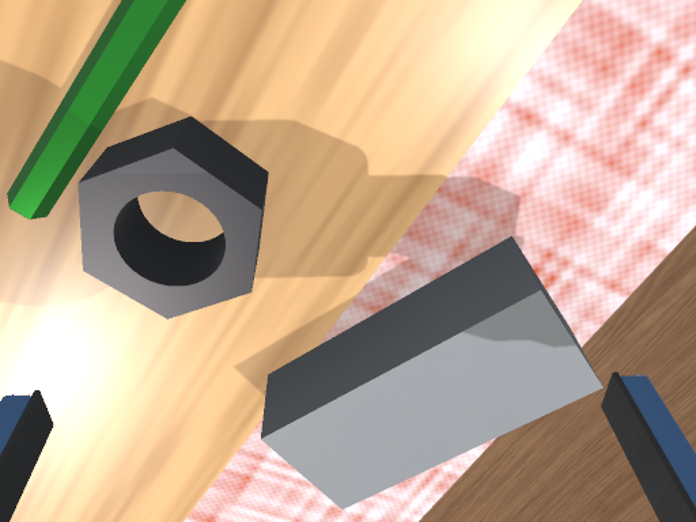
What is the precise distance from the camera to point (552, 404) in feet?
0.435

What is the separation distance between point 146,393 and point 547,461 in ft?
3.634

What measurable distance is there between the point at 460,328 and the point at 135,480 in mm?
110

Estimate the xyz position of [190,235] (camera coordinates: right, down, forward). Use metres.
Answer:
(-0.034, -0.005, 0.131)

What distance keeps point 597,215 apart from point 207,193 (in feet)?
0.277

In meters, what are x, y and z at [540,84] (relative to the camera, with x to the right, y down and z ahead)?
(0.037, -0.034, 0.117)

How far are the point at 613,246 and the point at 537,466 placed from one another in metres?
1.104

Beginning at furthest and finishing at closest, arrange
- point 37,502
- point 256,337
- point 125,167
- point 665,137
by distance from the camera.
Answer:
point 37,502 → point 256,337 → point 665,137 → point 125,167

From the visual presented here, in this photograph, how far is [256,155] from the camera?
4.79 inches

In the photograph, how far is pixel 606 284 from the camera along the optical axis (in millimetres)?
143

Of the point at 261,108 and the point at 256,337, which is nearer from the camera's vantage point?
the point at 261,108

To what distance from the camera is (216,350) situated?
0.486 feet

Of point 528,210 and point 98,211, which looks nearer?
point 98,211

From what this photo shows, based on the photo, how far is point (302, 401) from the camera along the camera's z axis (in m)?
0.136

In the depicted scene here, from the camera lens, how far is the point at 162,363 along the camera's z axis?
0.150 metres

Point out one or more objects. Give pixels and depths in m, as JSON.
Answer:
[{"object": "nut", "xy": [159, 256], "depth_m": 0.124}, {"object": "block", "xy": [426, 379], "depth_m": 0.127}]

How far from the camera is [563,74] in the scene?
116 millimetres

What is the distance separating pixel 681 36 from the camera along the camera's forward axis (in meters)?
0.113
